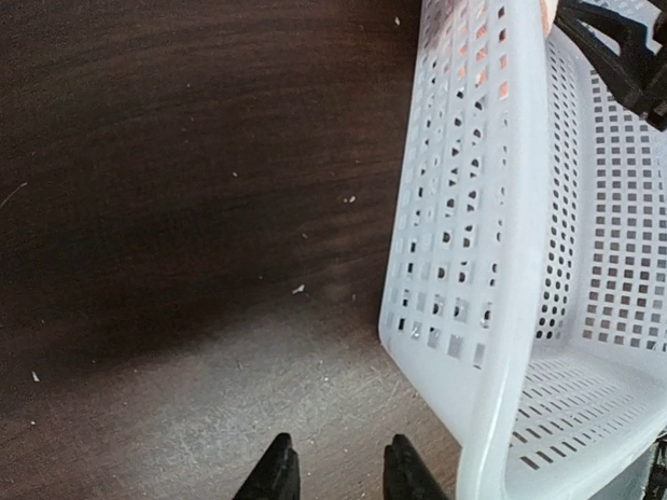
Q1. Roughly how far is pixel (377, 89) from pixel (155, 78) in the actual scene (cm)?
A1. 10.7 cm.

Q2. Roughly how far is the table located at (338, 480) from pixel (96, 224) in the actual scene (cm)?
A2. 16.9 cm.

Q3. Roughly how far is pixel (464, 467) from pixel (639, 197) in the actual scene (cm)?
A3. 27.3 cm.

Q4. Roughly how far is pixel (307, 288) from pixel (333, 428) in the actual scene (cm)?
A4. 7.2 cm.

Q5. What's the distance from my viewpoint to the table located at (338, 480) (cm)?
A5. 16.6 cm.

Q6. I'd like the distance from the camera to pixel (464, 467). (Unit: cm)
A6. 6.4 cm.

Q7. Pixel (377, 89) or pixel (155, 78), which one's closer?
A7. Pixel (155, 78).

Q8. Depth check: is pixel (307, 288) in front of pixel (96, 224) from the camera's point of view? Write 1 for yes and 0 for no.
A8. 0

